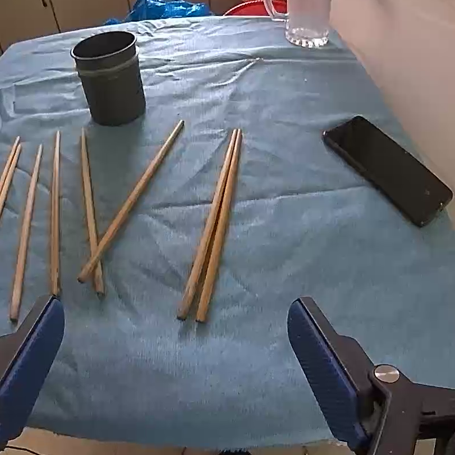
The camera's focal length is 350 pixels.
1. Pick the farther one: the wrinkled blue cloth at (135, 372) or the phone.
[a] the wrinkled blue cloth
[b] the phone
b
